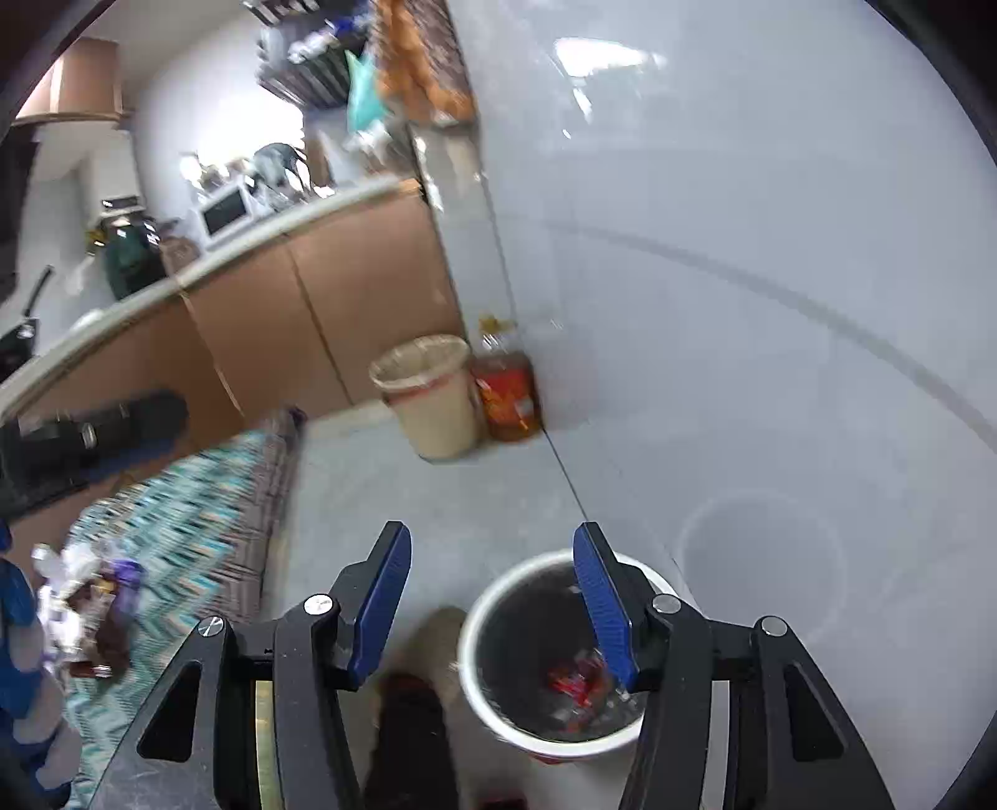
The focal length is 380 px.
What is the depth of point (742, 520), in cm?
22.1
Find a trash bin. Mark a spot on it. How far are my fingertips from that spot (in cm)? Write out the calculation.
Where the fingertips would meet: pixel (496, 538), depth: about 12.9 cm
Trash bin: pixel (424, 381), depth: about 91.0 cm
Forward = object depth - fingertip depth = 91.0 - 12.9 = 78.1 cm
Right of the fingertips: about -16.8 cm
Down from the fingertips: about -16.2 cm
Straight-line distance = sqrt(forward^2 + right^2 + down^2) = sqrt(78.1^2 + (-16.8)^2 + (-16.2)^2) = 81.5 cm
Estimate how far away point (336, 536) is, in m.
0.938
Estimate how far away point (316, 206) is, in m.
0.904
